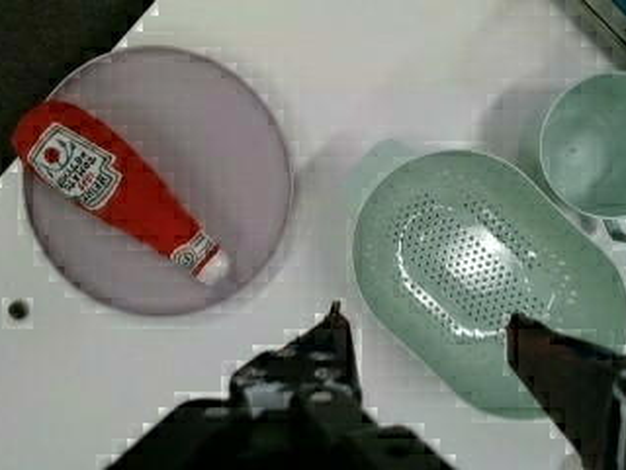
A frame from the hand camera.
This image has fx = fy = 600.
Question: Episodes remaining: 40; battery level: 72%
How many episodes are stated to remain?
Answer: 40 episodes

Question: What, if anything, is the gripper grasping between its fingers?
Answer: The gripper is not grasping anything between its fingers.

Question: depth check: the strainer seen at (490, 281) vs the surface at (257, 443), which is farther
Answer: strainer seen at (490, 281)

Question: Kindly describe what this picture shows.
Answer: A robotic gripper is positioned above a white table that holds a red ketchup bottle on a round plate, a green colander, and a green cup.

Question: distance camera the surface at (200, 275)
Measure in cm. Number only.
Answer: 54.1

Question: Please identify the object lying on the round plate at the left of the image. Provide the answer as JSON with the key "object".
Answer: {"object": "red ketchup bottle"}

